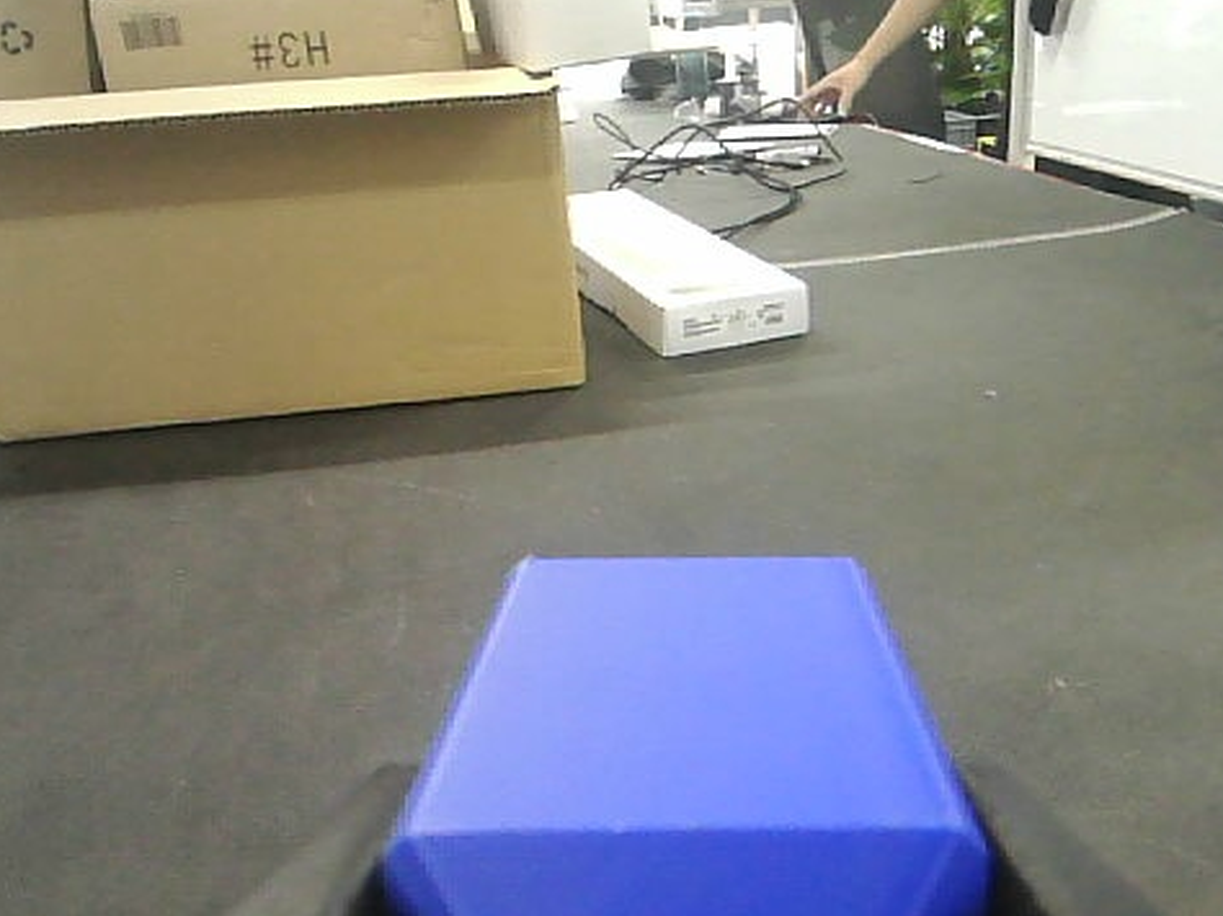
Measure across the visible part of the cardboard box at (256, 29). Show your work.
Real size ≈ 24.6 cm
Edge pixels: (95, 40), (458, 17)
Size in the image = √((458 − 95)² + (40 − 17)²) = 364 px
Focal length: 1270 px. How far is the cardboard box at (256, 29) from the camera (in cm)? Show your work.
Distance from the camera = focal length × real size / size in the image = 1270 × 24.6 / 364 = 85.8 cm
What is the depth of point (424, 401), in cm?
100.1
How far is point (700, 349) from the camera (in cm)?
108.8
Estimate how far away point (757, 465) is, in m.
0.85
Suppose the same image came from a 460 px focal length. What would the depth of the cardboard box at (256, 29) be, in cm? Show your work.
Distance from the camera = focal length × real size / size in the image = 460 × 24.6 / 364 = 31.1 cm
